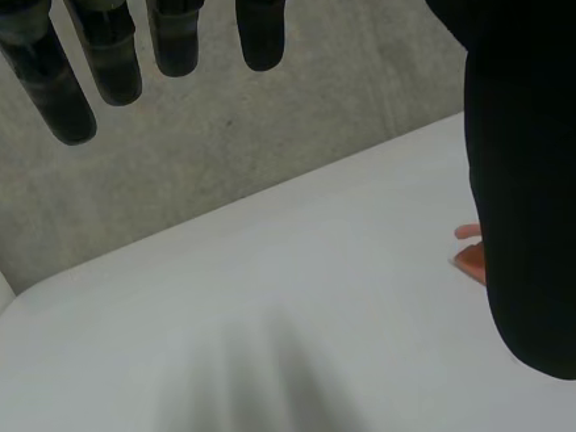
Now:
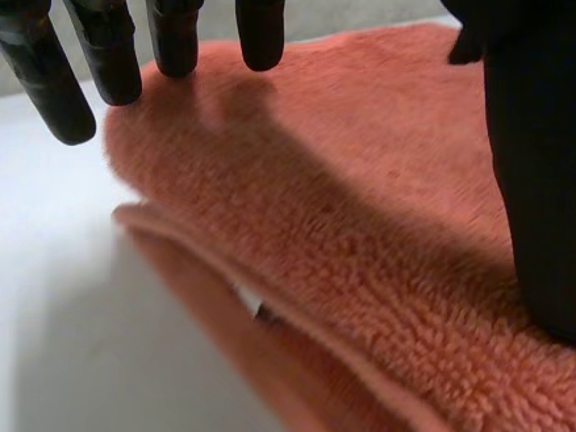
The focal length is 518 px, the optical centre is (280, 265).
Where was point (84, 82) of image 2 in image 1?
[321, 168]
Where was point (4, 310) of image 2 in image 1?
[409, 337]
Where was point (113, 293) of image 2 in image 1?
[489, 317]
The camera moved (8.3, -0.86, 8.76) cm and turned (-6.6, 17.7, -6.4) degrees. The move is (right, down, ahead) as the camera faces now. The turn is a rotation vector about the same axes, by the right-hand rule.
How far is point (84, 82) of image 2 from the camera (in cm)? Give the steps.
In image 1: (321, 168)
Lens distortion: small
Without the rotation = (321, 168) rotated by (6.6, -17.7, 6.4) degrees = (173, 98)
Shift in x = 173 − 84 = 89 px
Pixels from centre = 173 − 280 = -107 px
Depth = (focal length × move right − pixels from centre × move ahead) / shift = (518 × 8.3 − (-107) × 8.76) / 89 = (4299.4 − (-937.32)) / 89 = 5236.72 / 89 = 58.8 cm
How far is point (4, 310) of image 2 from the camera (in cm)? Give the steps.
In image 1: (409, 337)
Lens distortion: small
Without the rotation = (409, 337) rotated by (6.6, -17.7, 6.4) degrees = (241, 280)
Shift in x = 241 − 4 = 237 px
Pixels from centre = 241 − 280 = -39 px
Depth = (focal length × move right − pixels from centre × move ahead) / shift = (518 × 8.3 − (-39) × 8.76) / 237 = (4299.4 − (-341.64)) / 237 = 4641.04 / 237 = 19.6 cm
